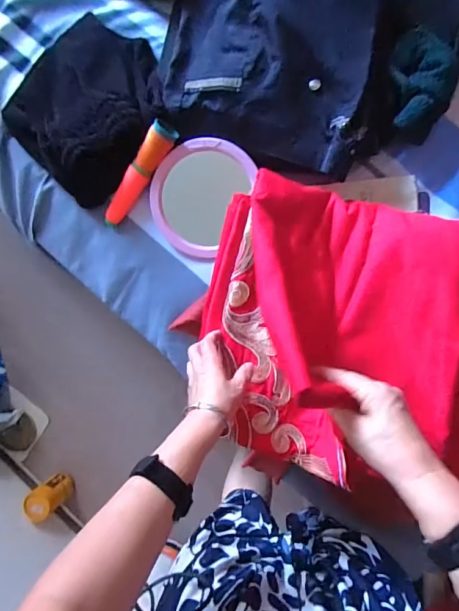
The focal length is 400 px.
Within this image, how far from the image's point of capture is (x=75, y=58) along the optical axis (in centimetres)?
65.4

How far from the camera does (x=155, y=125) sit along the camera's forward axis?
0.584 m

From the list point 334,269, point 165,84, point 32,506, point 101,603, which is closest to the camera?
point 101,603

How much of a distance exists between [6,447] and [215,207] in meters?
1.079

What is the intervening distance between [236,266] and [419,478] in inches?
13.58

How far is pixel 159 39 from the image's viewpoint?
666 millimetres

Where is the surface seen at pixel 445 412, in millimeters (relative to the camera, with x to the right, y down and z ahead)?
(266, 132, 492)

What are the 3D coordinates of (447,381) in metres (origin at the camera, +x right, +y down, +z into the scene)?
(0.269, 0.094, 0.495)

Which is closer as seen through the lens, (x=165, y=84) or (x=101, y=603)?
(x=101, y=603)

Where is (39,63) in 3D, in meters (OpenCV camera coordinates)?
(-0.320, -0.408, 0.676)

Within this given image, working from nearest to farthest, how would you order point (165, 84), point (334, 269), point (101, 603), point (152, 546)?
point (101, 603) < point (152, 546) < point (334, 269) < point (165, 84)

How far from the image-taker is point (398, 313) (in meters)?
0.522

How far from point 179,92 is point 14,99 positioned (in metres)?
0.290

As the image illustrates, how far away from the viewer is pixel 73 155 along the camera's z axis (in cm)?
60.2

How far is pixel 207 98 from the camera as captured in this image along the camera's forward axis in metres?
0.597

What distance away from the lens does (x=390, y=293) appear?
525 mm

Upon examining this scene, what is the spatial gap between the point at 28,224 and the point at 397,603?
0.839m

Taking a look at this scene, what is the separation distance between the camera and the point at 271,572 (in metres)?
0.518

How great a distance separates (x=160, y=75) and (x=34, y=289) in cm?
101.6

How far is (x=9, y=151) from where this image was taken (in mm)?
735

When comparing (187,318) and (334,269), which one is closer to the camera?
(334,269)

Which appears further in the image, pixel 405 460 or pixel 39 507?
pixel 39 507

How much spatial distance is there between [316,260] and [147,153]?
29.9 centimetres
